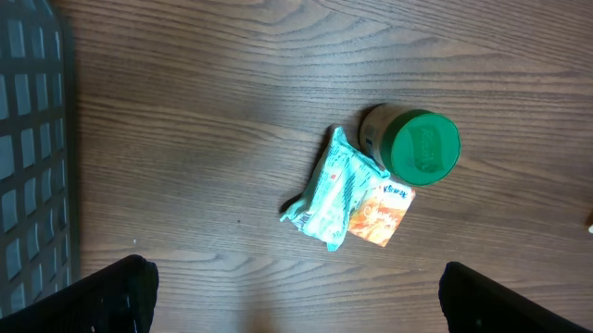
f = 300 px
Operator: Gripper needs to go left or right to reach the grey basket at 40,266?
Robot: Left.
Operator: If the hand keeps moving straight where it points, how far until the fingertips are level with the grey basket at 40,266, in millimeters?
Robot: Around 104 mm.
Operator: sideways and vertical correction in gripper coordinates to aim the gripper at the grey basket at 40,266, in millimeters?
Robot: 201 mm left, 101 mm down.
